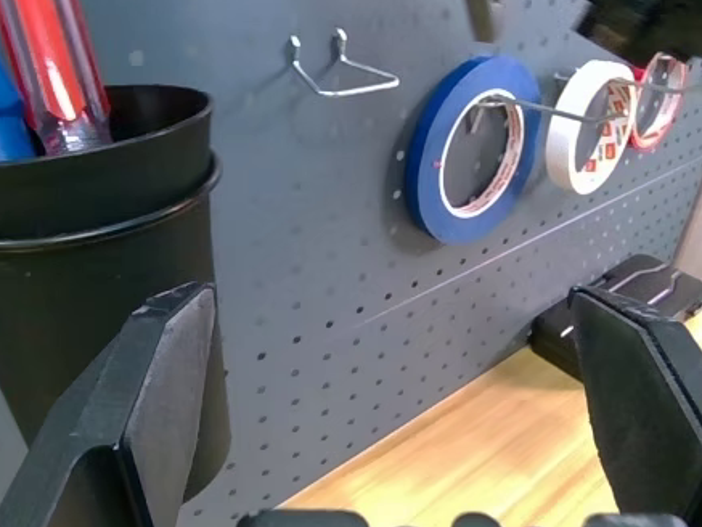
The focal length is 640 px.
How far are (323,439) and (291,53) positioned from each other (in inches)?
9.99

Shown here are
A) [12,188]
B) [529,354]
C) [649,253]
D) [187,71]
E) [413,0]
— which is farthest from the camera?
[649,253]

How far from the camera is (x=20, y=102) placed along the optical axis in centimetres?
17.7

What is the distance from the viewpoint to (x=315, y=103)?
11.85 inches

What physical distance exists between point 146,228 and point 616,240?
561 millimetres

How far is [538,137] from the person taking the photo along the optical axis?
1.413 feet

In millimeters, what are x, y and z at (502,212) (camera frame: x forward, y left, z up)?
(423, -101, 34)

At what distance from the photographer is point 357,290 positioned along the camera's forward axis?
38.1 cm

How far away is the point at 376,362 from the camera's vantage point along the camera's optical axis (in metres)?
0.426

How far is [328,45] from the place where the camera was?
292 mm

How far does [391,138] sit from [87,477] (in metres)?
0.289

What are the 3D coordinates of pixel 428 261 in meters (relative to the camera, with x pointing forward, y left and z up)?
(0.416, -0.050, 0.002)

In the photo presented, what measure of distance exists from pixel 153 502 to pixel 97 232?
2.88 inches

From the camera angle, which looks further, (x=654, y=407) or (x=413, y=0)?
(x=413, y=0)

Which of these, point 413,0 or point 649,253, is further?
point 649,253

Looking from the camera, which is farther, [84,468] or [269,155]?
[269,155]

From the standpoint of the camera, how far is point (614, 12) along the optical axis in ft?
0.623

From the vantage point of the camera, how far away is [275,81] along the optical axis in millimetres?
281

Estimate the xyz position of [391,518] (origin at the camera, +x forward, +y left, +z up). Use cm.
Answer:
(41.7, -2.6, -17.0)

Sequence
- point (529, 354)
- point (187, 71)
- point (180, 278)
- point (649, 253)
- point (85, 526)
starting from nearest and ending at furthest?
point (85, 526)
point (180, 278)
point (187, 71)
point (529, 354)
point (649, 253)

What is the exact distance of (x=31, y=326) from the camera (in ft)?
0.499

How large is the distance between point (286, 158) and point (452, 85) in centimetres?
10.7

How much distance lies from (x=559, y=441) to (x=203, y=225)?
1.304ft
